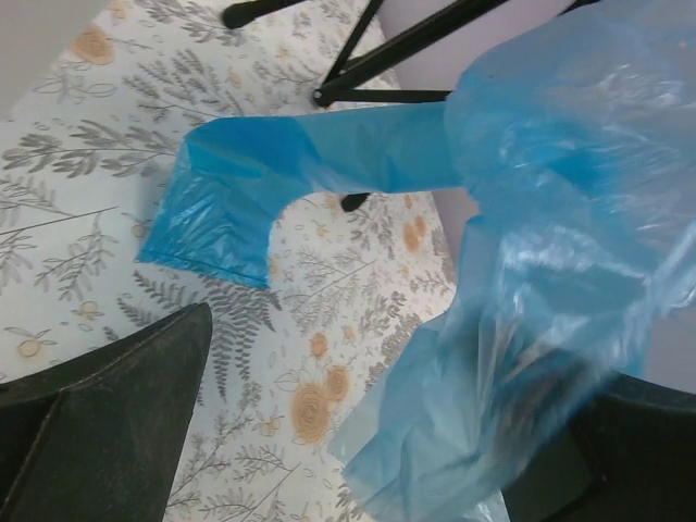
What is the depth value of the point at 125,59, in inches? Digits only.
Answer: 11
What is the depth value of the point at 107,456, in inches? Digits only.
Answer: 3
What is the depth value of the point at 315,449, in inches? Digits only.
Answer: 13
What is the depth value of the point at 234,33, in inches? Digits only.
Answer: 15
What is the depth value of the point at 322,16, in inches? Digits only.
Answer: 20
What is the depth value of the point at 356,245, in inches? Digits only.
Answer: 17
